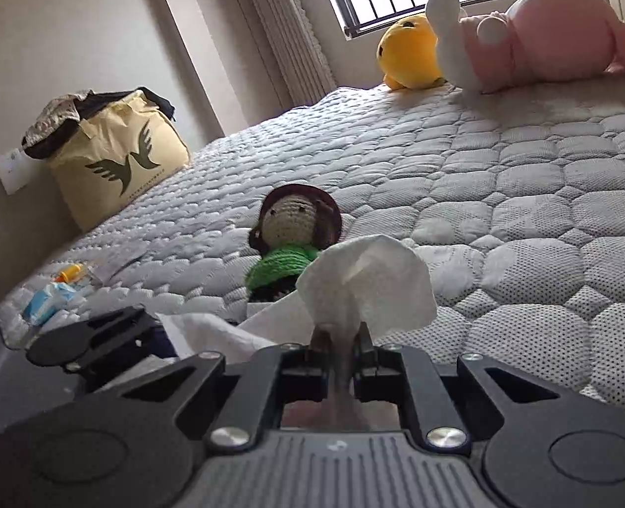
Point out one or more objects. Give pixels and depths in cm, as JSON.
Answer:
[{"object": "tissue", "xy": [372, 276], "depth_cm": 13.1}]

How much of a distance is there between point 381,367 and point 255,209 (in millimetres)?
474

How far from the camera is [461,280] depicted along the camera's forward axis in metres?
0.238

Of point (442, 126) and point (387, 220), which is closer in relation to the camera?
point (387, 220)

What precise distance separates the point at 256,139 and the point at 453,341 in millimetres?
1194

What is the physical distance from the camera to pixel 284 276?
27.3 centimetres

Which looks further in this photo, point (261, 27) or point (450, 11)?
point (261, 27)

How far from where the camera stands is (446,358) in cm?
18.6

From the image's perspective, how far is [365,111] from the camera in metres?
0.926

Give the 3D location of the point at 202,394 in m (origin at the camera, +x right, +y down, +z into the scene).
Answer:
(-0.024, 0.030, 0.073)

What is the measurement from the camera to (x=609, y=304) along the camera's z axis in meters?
0.160

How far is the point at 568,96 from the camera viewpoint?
462 millimetres

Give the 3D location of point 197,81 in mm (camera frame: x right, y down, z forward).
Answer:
(-655, -956, 1833)

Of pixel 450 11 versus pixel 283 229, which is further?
pixel 450 11

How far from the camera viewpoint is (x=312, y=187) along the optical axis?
12.92 inches

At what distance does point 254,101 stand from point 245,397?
7.930ft

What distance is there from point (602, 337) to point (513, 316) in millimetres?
56

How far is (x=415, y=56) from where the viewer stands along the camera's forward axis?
837 millimetres
